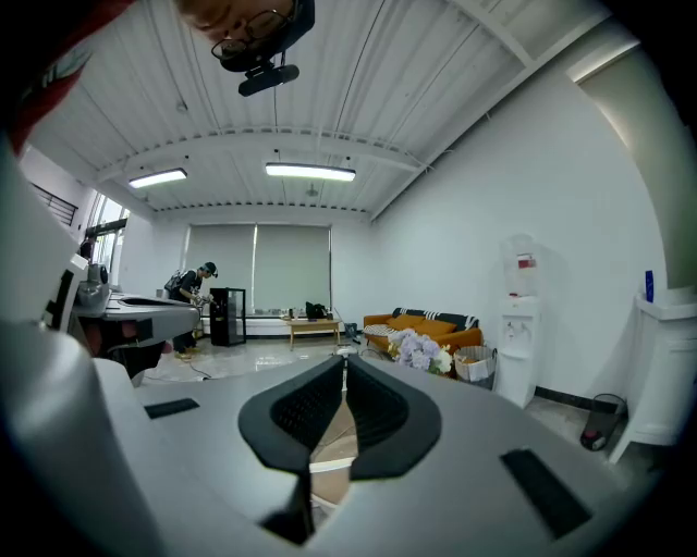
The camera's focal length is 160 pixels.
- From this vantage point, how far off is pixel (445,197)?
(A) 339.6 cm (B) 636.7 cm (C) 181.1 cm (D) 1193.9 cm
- (C)
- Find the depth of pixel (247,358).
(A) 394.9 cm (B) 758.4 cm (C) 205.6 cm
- (C)
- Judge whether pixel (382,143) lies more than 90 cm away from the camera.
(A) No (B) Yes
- (B)
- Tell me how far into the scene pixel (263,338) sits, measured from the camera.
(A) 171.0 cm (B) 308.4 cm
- (B)
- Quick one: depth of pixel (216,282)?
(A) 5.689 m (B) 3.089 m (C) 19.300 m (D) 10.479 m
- (B)
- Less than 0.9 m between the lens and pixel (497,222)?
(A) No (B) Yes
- (A)
